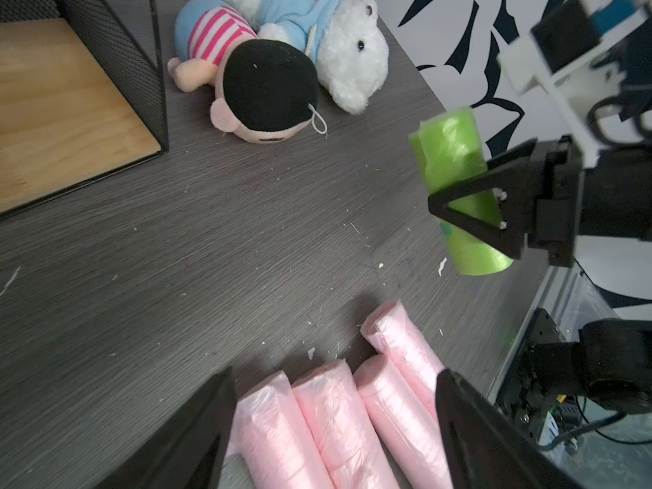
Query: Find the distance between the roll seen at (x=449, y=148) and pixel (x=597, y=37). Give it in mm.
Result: Approximately 95 millimeters
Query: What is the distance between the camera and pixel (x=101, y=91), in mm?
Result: Approximately 258 millimeters
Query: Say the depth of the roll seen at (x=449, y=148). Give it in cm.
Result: Approximately 21.5 centimeters
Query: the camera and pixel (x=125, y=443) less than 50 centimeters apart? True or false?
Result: True
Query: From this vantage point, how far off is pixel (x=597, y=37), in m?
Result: Approximately 0.151 meters
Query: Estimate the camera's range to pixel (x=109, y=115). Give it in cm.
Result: Approximately 25.5 centimeters
